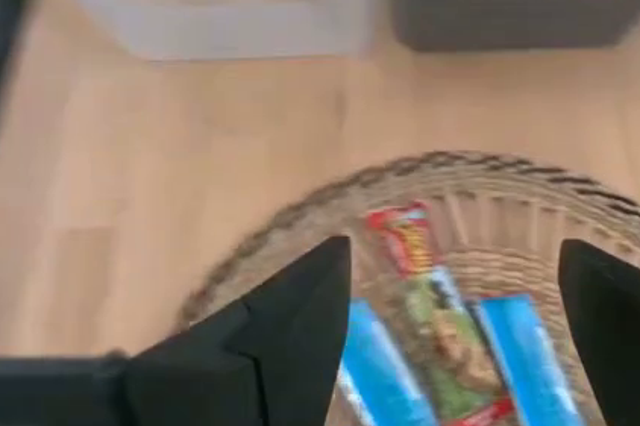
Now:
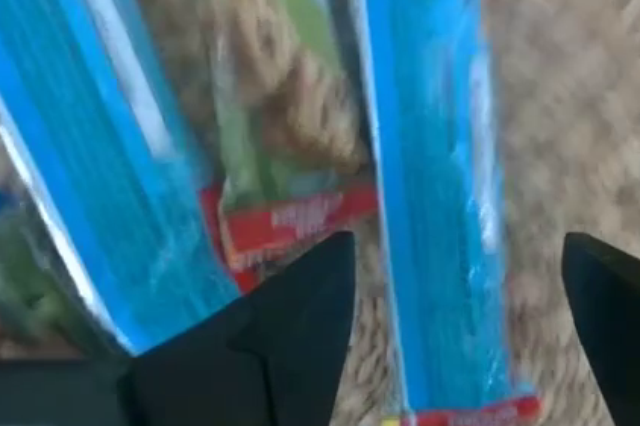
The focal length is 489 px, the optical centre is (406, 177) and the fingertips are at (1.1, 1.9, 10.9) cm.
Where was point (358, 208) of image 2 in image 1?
[504, 410]
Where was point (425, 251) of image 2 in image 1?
[544, 421]
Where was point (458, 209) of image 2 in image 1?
[551, 396]
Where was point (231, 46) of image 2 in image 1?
[432, 343]
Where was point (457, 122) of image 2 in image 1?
[538, 354]
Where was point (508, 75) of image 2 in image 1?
[552, 328]
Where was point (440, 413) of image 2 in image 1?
out of view
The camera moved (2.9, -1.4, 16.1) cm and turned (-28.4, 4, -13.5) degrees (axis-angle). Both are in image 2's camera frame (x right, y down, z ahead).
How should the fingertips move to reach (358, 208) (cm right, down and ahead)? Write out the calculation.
Match in image 1: (504, 410)
Lens distortion: small
Without the rotation = (504, 410) rotated by (28.4, -4, 13.5) degrees = (437, 164)
Disparity in x = 437 - 358 = 79 px
Pixels from centre = 437 - 406 = 31 px
Depth = (focal length × move right - pixels from centre × move ahead) / disparity = (489 × 2.9 - 31 × 16.1) / 79 = (1418.1 - 499.1) / 79 = 919 / 79 = 11.6 cm
Right of the camera = (x - centre x) × depth / focal length = (358 - 406) × 11.6 / 489 = -1.1 cm
Down from the camera = (y - centre y) × depth / focal length = (208 - 177) × 11.6 / 489 = 0.7 cm
Offset = (right, down, depth) - fingertips = (-1.1, 0.7, 11.6) - (1.1, 1.9, 10.9) = (-2.2, -1.2, 0.7) cm
Between the fingers? maybe
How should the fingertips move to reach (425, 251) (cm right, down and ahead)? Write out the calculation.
Match in image 1: (544, 421)
Lens distortion: too large to triangulate
Depth ≈ 11.6 cm
Right of the camera = (x - centre x) × depth / focal length = (425 - 406) × 11.6 / 489 = 0.5 cm
Down from the camera = (y - centre y) × depth / focal length = (251 - 177) × 11.6 / 489 = 1.8 cm
Offset = (right, down, depth) - fingertips = (0.5, 1.8, 11.6) - (1.1, 1.9, 10.9) = (-0.6, -0.1, 0.7) cm
Between the fingers? maybe
